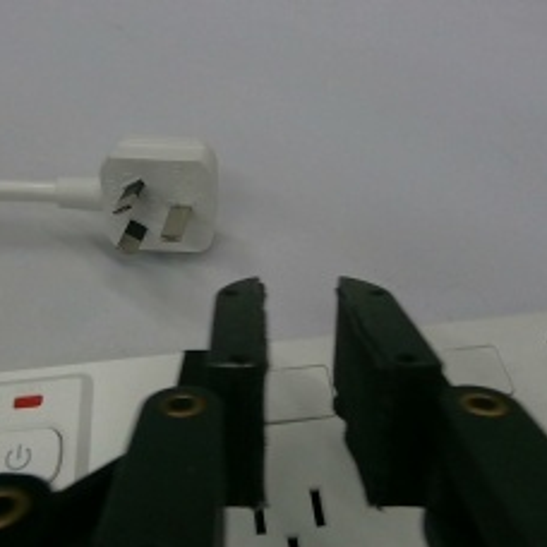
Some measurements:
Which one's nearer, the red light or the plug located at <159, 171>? The red light
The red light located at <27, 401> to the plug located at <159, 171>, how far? Around 7.9 cm
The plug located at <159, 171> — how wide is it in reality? Around 3.5 cm
